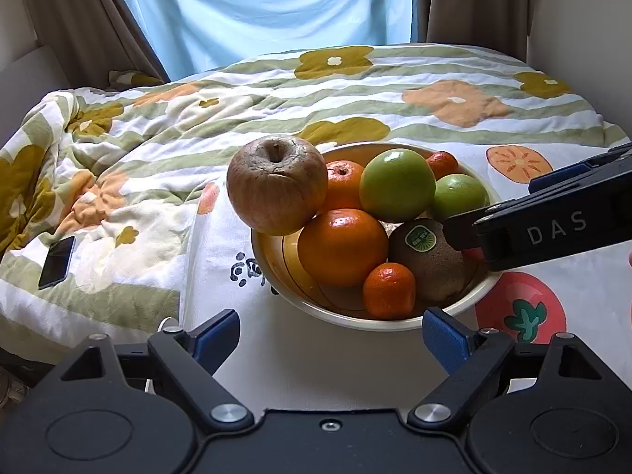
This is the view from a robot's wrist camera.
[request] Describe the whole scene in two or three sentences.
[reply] A round bowl holding apples, orange citrus fruits and a brown fruit with a green sticker rests on a white printed cloth. Behind it is a bed covered with a striped, flowered spread, with a dark phone lying on the left and a light blue cloth hanging between brown curtains at the back. Black gripper parts with blue pads fill the bottom edge, and another black arm marked DAS reaches in from the right.
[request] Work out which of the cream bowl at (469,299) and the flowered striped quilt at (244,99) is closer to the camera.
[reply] the cream bowl
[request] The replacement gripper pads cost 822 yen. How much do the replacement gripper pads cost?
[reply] 822 yen
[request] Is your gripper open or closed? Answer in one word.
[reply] Open
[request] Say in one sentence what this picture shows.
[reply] A bowl of mixed fruit sits on a white cloth with printed pictures, in front of a bed with a striped, flowered cover.
